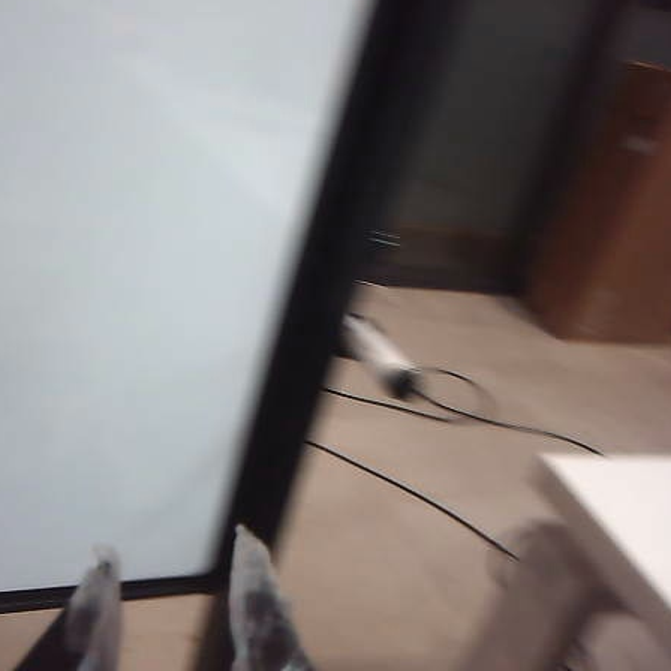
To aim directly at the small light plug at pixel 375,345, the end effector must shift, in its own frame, down.
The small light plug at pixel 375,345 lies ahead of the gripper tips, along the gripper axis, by 20.8 centimeters.
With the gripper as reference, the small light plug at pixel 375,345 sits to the right.
